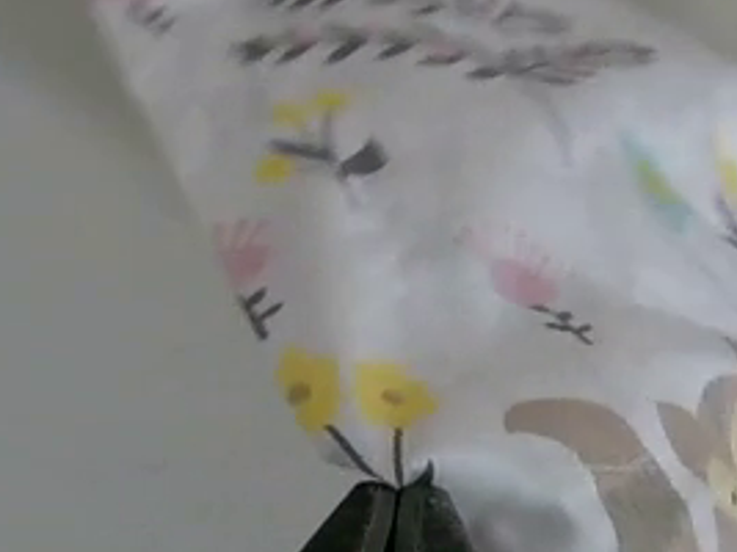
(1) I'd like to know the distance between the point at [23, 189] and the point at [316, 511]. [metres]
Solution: I get 0.169 metres.
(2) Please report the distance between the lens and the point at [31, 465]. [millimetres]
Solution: The camera is 366 millimetres from the point at [31, 465].
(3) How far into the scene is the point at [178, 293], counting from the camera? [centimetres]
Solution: It's roughly 41.3 centimetres from the lens.
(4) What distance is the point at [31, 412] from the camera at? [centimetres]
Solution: It's 36.9 centimetres away.
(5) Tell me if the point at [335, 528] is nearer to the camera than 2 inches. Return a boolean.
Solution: False
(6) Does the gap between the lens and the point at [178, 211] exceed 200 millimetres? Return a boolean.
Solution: True
